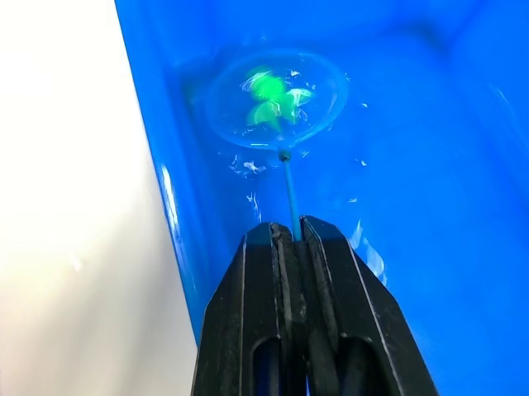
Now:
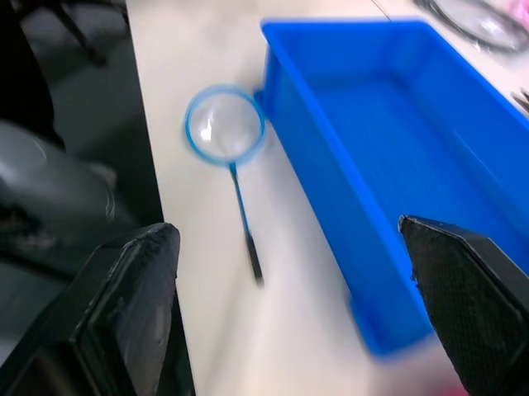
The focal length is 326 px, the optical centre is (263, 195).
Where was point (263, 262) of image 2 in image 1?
out of view
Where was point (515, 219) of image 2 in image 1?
out of view
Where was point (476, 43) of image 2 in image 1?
out of view
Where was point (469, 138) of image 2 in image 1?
out of view
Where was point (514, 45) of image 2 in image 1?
out of view
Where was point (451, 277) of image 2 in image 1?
on the gripper
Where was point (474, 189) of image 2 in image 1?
out of view
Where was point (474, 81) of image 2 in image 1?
out of view
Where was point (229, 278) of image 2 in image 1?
out of view
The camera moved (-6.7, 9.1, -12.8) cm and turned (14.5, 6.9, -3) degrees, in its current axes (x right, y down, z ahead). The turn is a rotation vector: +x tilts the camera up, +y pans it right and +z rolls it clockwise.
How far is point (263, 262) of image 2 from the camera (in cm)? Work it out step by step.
Match in image 1: out of view, so can't triangulate
Depth ≈ 25.8 cm
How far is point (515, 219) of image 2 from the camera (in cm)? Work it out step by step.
Match in image 1: out of view, so can't triangulate
Depth ≈ 29.8 cm
